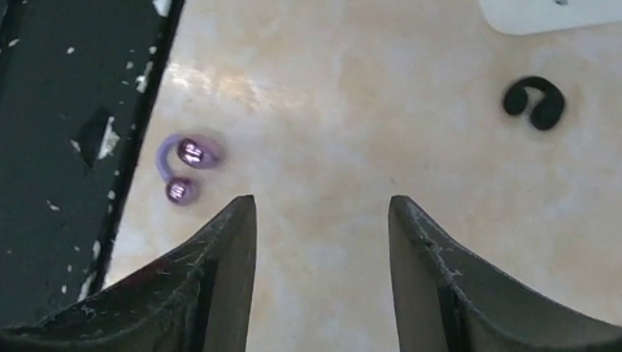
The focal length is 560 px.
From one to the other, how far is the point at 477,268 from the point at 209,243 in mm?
50

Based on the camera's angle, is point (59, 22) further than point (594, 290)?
No

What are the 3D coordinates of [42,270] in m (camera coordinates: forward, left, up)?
(0.242, 0.112, -0.039)

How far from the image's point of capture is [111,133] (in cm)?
23.9

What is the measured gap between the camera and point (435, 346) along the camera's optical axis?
0.08 metres

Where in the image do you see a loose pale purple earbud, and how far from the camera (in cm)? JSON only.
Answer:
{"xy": [183, 168], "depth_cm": 24.2}

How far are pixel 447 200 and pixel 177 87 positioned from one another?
0.13 meters

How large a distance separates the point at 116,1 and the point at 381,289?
167 mm

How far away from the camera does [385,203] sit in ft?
0.81

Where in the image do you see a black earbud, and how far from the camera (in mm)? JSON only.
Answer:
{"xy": [534, 101], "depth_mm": 244}

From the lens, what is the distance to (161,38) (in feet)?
0.78

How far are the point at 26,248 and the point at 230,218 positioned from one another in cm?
15.4

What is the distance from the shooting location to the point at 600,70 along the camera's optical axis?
0.808ft

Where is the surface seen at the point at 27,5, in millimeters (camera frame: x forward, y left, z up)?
(232, 117, 71)

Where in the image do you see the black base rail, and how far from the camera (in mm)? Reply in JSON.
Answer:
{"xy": [8, 40], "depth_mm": 233}

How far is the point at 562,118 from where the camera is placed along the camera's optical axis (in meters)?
0.25

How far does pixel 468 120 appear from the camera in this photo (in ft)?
0.81

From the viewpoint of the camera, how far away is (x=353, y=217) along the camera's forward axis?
0.25 m
